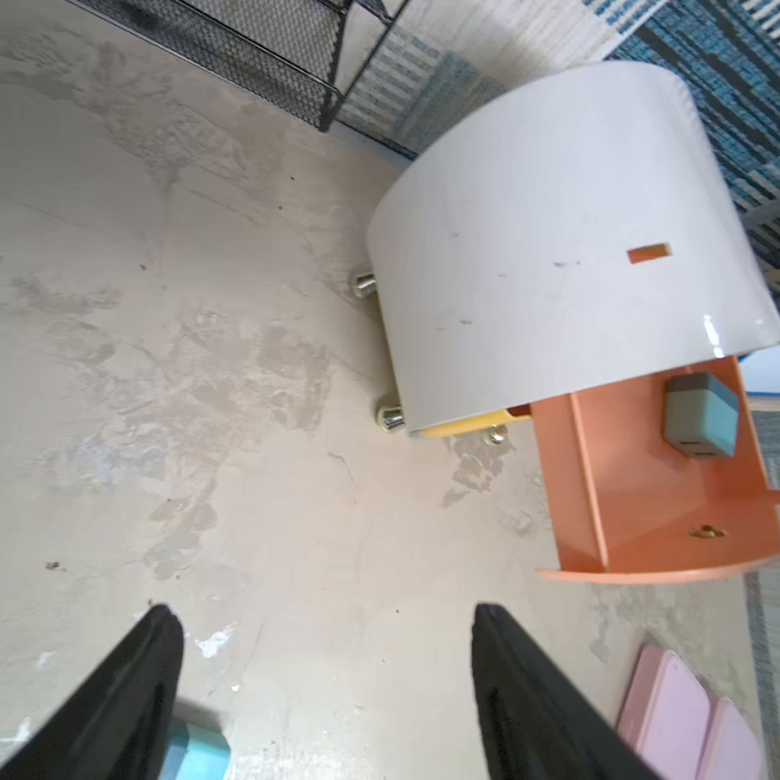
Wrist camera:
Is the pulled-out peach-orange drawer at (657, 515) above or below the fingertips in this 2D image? above
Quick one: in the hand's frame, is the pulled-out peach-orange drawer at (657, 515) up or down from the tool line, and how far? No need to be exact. down by 0.11 meters
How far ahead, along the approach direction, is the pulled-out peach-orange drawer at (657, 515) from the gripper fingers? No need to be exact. 0.15 meters
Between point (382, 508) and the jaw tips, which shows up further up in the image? point (382, 508)
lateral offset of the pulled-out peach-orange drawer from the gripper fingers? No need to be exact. right by 0.21 meters
